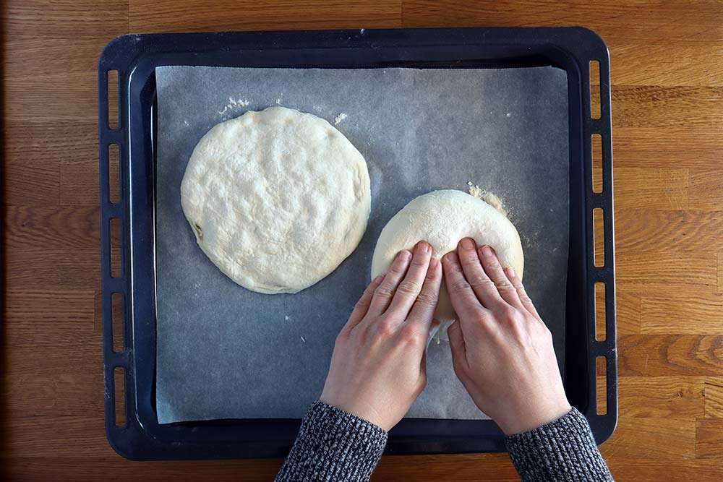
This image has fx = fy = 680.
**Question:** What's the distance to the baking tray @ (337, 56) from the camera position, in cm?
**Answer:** It's 62 cm away.

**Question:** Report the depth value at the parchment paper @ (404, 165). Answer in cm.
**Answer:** About 63 cm from the camera.

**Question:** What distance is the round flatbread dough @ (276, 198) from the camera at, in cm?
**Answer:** Somewhere near 61 cm.

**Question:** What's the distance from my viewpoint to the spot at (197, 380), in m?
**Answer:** 0.63 m from the camera.

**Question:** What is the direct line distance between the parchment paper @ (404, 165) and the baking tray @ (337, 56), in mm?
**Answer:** ~115 mm

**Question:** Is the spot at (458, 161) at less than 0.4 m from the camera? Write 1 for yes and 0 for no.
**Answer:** 0

